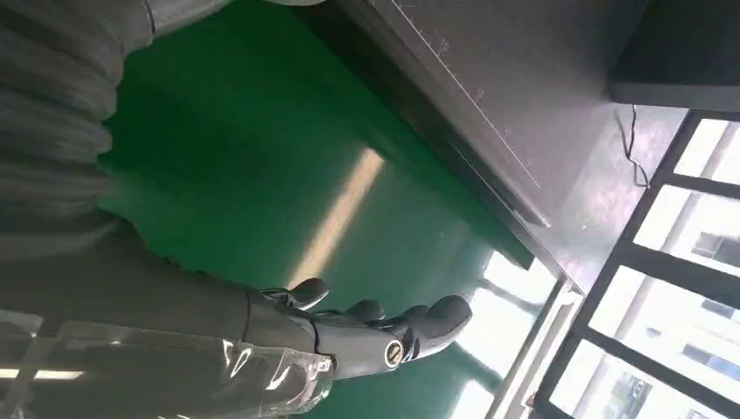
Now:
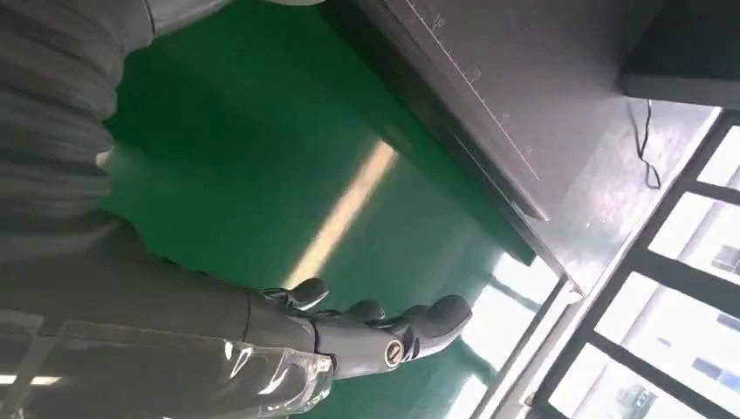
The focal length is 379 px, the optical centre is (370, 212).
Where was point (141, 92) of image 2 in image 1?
[154, 129]
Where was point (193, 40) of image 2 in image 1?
[203, 74]
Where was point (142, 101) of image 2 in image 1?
[155, 138]
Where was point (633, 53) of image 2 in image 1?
[619, 62]
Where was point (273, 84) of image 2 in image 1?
[281, 112]
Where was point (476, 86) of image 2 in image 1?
[480, 104]
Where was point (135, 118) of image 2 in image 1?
[148, 155]
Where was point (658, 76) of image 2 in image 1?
[645, 83]
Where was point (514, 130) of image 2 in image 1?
[515, 143]
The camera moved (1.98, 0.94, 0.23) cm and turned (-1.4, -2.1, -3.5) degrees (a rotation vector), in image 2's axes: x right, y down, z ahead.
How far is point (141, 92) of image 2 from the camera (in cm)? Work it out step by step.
In image 1: (154, 129)
Lens distortion: small
Without the rotation = (154, 129) rotated by (1.4, 2.1, 3.5) degrees = (176, 109)
Disparity in x = 176 - 141 = 35 px
Pixels from centre = 176 - 370 = -194 px
Depth = (focal length * move right - pixels from centre * move ahead) / disparity = (379 * 1.98 - (-194) * 0.23) / 35 = (750.42 - (-44.62)) / 35 = 795.04 / 35 = 22.7 cm
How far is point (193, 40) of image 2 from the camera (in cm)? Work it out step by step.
In image 1: (203, 74)
Lens distortion: small
Without the rotation = (203, 74) rotated by (1.4, 2.1, 3.5) degrees = (227, 56)
Disparity in x = 227 - 193 = 34 px
Pixels from centre = 227 - 370 = -143 px
Depth = (focal length * move right - pixels from centre * move ahead) / disparity = (379 * 1.98 - (-143) * 0.23) / 34 = (750.42 - (-32.89)) / 34 = 783.31 / 34 = 23.0 cm
